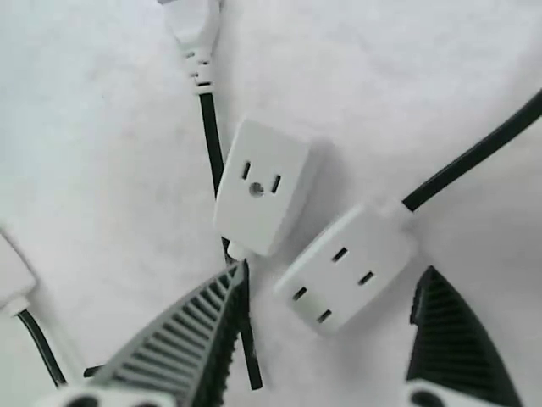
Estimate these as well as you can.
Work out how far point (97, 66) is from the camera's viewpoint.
The depth is 155 millimetres.

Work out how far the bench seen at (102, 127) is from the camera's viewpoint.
It's 163 millimetres away.

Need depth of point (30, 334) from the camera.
Estimated at 202 millimetres.

